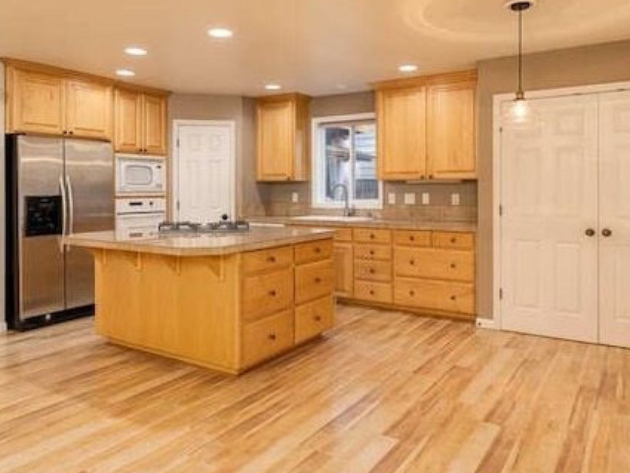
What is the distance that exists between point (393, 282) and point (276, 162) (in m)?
2.14

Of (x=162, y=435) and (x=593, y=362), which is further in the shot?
(x=593, y=362)

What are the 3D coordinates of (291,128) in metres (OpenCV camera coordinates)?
(-0.28, -1.30, 6.12)

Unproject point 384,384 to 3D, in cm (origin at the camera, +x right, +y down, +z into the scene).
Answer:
(45, 94, 334)

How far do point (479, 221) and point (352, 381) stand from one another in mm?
2063

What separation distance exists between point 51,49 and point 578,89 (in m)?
4.27

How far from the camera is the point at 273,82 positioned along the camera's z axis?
544 centimetres

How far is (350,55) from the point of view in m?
4.34

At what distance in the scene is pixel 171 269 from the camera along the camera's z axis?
143 inches

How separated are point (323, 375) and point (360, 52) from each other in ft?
8.53

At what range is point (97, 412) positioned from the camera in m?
2.94

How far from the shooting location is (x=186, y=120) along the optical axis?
19.9 ft

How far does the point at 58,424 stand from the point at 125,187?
320 centimetres

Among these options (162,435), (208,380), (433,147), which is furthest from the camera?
(433,147)

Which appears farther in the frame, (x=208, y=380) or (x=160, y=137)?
(x=160, y=137)

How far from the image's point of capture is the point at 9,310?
4654 mm

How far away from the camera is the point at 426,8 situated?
320 centimetres

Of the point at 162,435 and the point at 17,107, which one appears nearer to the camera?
the point at 162,435

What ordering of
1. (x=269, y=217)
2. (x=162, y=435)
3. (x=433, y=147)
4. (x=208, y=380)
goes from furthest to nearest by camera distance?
(x=269, y=217) → (x=433, y=147) → (x=208, y=380) → (x=162, y=435)

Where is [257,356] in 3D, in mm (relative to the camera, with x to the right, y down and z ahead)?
(-388, 806, 3534)

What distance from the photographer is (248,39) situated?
12.7 ft

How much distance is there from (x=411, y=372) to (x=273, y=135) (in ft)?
12.0

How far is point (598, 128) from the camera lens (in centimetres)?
399
